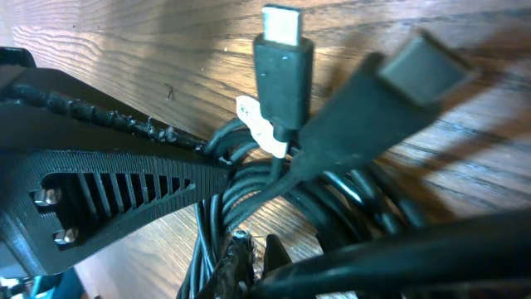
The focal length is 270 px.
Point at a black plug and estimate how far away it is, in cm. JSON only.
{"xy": [382, 107], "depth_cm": 3.9}
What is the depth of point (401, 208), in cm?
7.4
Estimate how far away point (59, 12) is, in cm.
28.0
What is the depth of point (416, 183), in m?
0.074
